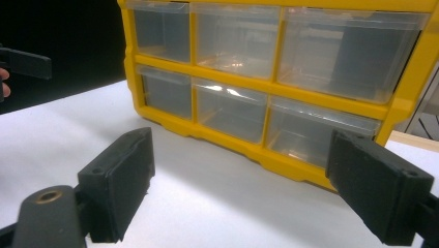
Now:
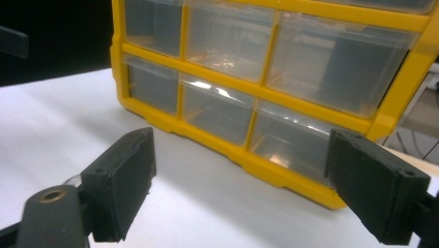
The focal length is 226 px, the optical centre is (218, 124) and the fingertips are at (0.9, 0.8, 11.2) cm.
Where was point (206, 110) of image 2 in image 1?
[220, 111]
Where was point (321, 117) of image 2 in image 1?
[336, 107]
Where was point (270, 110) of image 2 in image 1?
[284, 105]
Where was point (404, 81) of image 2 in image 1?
[418, 62]
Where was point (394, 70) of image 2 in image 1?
[408, 53]
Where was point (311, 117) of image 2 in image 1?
[325, 108]
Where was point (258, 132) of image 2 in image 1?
[273, 129]
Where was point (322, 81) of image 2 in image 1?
[334, 71]
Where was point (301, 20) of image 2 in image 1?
[307, 13]
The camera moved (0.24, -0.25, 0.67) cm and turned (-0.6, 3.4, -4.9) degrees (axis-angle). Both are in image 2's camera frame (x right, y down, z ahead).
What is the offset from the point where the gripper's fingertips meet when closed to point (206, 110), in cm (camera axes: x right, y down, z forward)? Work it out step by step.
Same point in image 1: (220, 111)
Lens distortion: small
Without the rotation = (220, 111) rotated by (0.6, -3.4, 4.9) degrees = (208, 108)
Disparity in x = 208 - 206 = 2 px, too small to triangulate
Depth ≈ 32.8 cm
Right of the camera ≈ -1.7 cm
Down from the camera ≈ -2.2 cm
From the fingertips = (right, down, depth) - fingertips = (-1.7, -2.2, 32.8) - (0.9, 0.8, 11.2) = (-2.6, -3.0, 21.6) cm
If I closed now, would that point be between the fingertips? no
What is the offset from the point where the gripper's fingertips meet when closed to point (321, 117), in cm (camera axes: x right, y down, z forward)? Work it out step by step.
Same point in image 1: (336, 107)
Lens distortion: small
Without the rotation = (336, 107) rotated by (0.6, -3.4, 4.9) degrees = (321, 114)
Disparity in y = 114 - 117 = -3 px, too small to triangulate
Depth ≈ 23.7 cm
Right of the camera = (x - centre x) * depth / focal length = (321 - 218) * 23.7 / 226 = 10.8 cm
Down from the camera = (y - centre y) * depth / focal length = (117 - 124) * 23.7 / 226 = -0.7 cm
From the fingertips = (right, down, depth) - fingertips = (10.8, -0.7, 23.7) - (0.9, 0.8, 11.2) = (9.9, -1.5, 12.5) cm
If I closed now, would that point be between the fingertips? no
